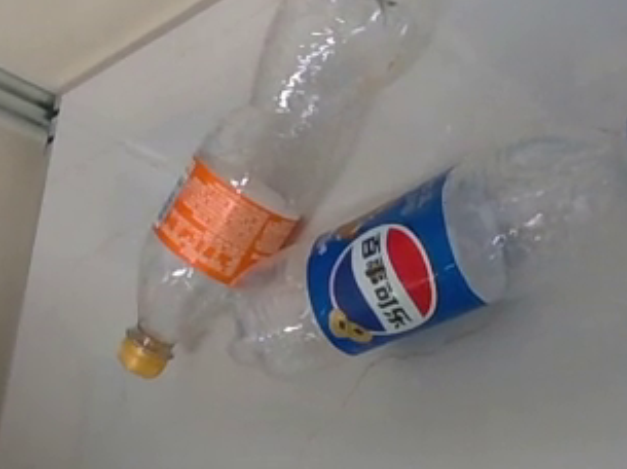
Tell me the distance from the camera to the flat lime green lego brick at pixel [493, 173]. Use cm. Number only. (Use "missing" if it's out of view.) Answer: missing
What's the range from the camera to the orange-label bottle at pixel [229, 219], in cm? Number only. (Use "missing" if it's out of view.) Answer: 43.4
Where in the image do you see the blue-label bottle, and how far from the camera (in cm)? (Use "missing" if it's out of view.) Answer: [403, 276], 34.2 centimetres
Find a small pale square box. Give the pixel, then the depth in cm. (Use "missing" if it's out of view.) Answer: missing
